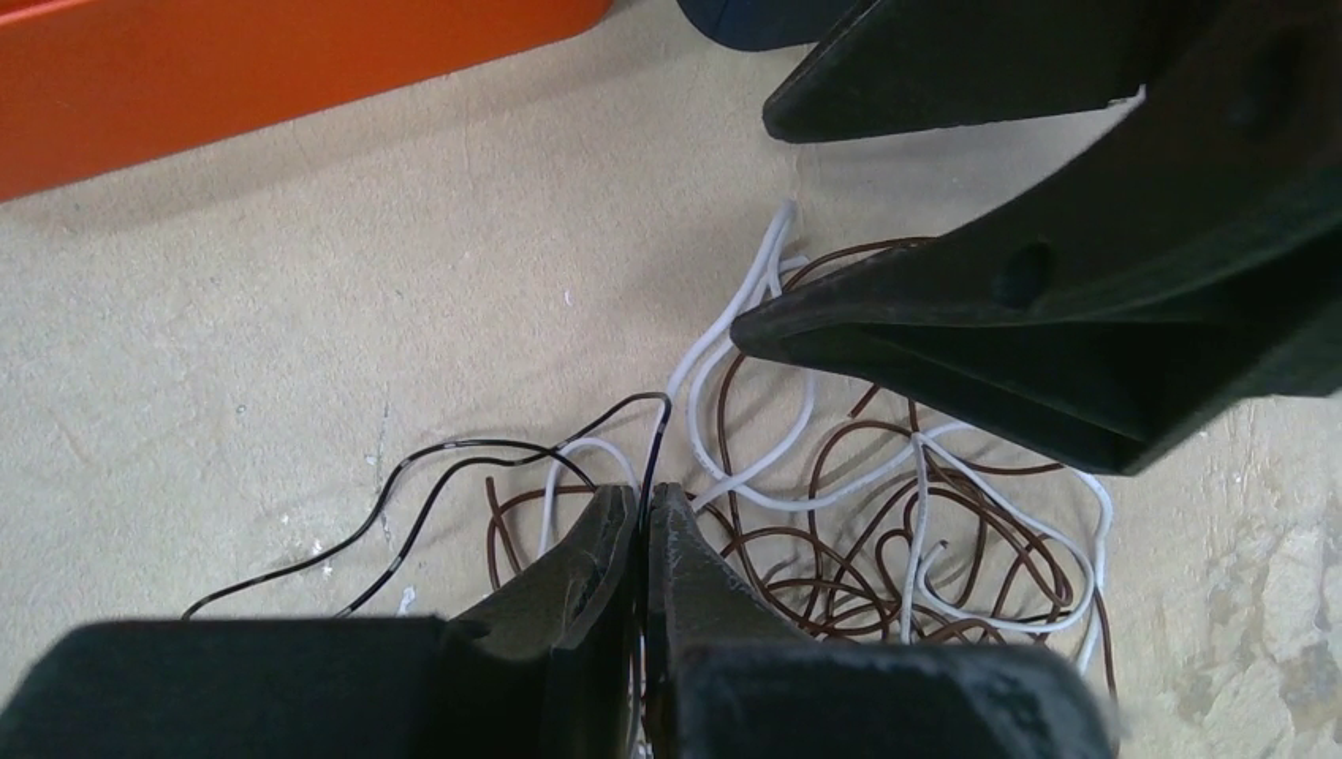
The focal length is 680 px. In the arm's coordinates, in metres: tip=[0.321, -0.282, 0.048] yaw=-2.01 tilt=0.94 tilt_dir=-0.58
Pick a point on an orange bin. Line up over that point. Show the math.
Orange bin: pixel (136, 78)
Going straight down, the gripper lands at: (628, 492)
Offset right in the picture ≈ -0.104 m
Offset up in the picture ≈ 0.084 m
Picture right, in the arm's axes = (cos(yaw), sin(yaw)) = (cos(-2.01), sin(-2.01)) = (-0.425, -0.905)
Picture up, in the arm's axes = (-sin(yaw), cos(yaw)) = (0.905, -0.425)
Move = offset right × picture right + offset up × picture up = -0.104 × (-0.425, -0.905) + 0.084 × (0.905, -0.425) = (0.120, 0.058) m
Target = tip + move = (0.321, -0.282) + (0.120, 0.058) = (0.441, -0.224) m
Length of the move = √(0.120² + 0.058²) = 0.133 m
Lined up before moving (within 0.02 m)? 0.133 ≥ 0.02, so no
